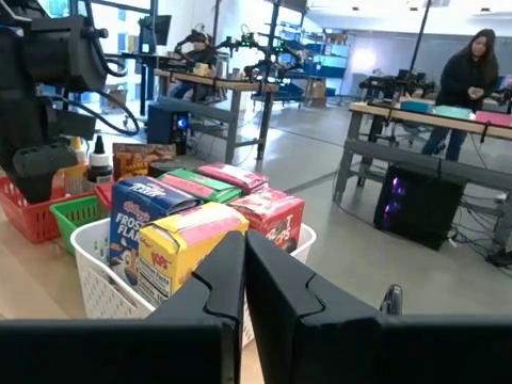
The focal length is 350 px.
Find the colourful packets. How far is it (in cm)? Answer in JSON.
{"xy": [188, 230], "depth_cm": 22.7}
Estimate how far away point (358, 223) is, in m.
2.118
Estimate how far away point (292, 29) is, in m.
3.725
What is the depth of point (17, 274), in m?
0.363
